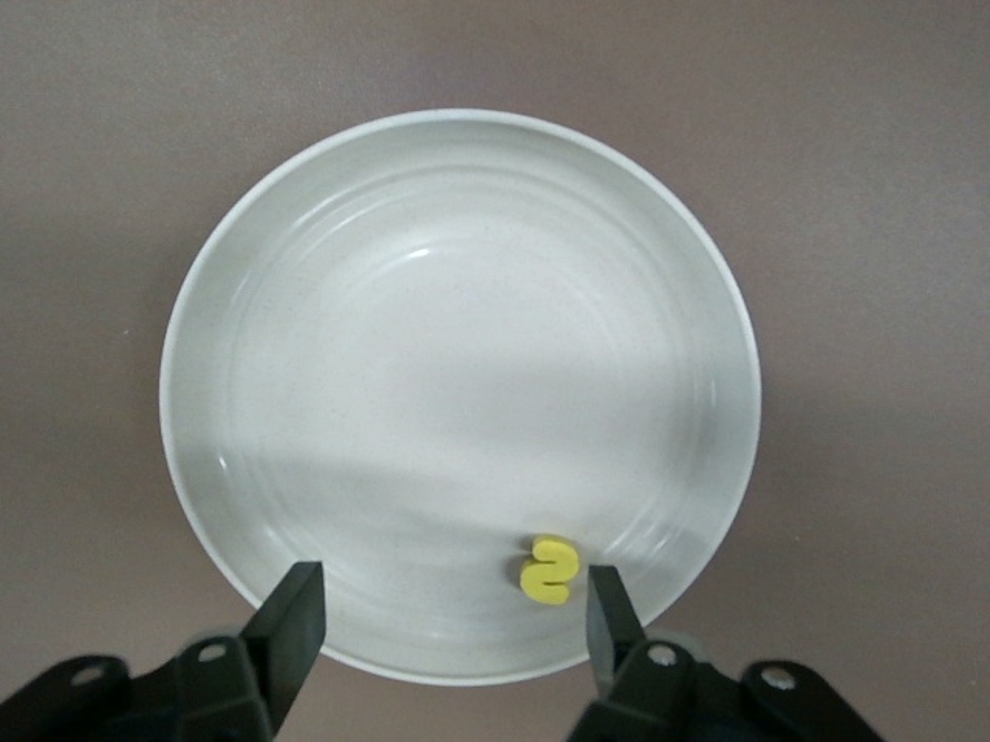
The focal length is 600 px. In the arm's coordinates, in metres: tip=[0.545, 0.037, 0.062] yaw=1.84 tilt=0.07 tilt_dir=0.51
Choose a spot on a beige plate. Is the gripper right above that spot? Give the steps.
Beige plate: pixel (466, 311)
Going straight down, the gripper lands at: (465, 501)
Error right in the image ~ 0.002 m
Error up in the image ~ 0.071 m
Image right, in the arm's axes = (cos(yaw), sin(yaw)) = (cos(1.84), sin(1.84)) = (-0.266, 0.964)
Image up, in the arm's axes = (-sin(yaw), cos(yaw)) = (-0.964, -0.266)
Move = error right * image right + error up * image up = 0.002 * (-0.266, 0.964) + 0.071 * (-0.964, -0.266) = (-0.069, -0.017) m
New position = tip + move = (0.545, 0.037) + (-0.069, -0.017) = (0.476, 0.020) m
Length of the move = sqrt((-0.069)**2 + (-0.017)**2) = 0.071 m
Lined up (within 0.02 m)? 0.071 >= 0.02, so no
